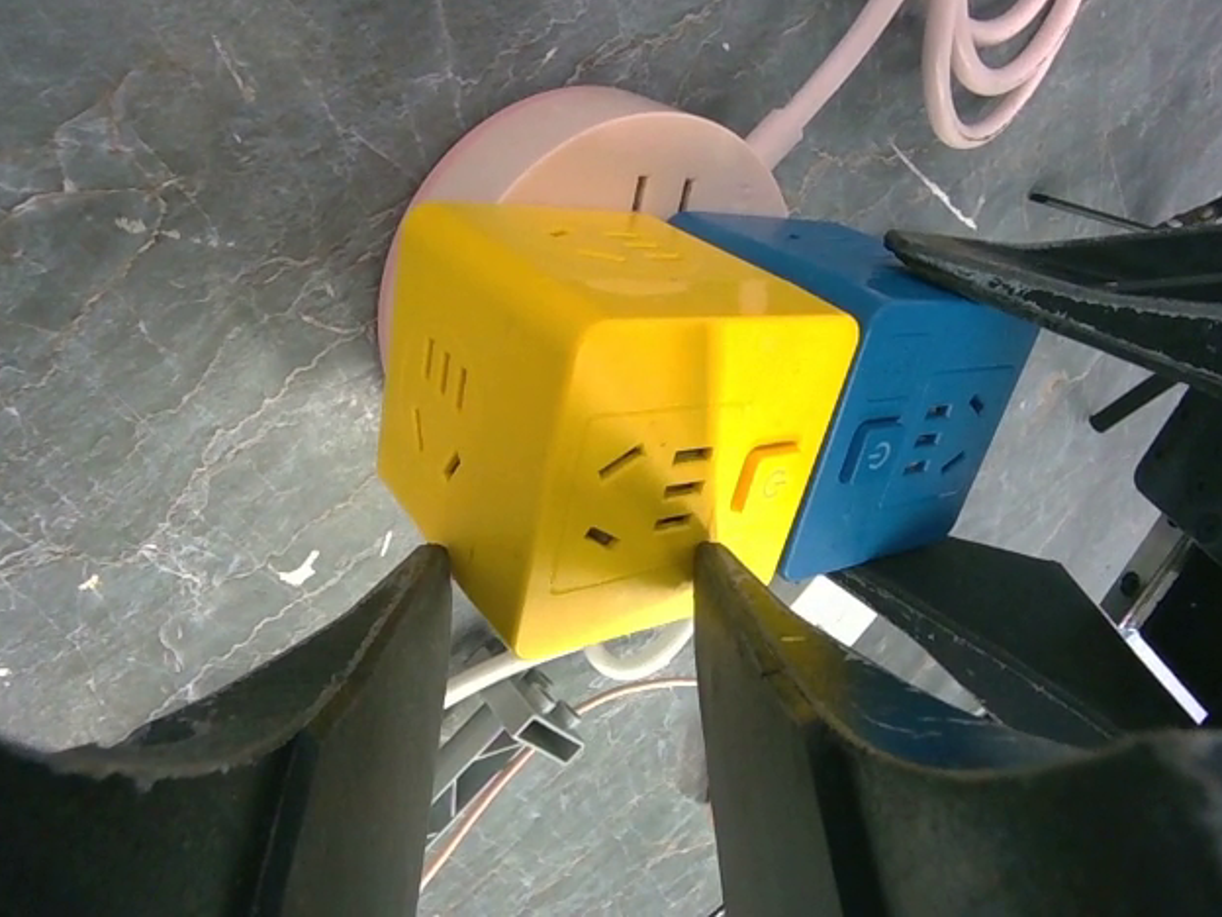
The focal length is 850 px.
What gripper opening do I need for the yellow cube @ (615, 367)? Close to 0.08 m.
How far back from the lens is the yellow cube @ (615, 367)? The yellow cube @ (615, 367) sits about 0.12 m away.
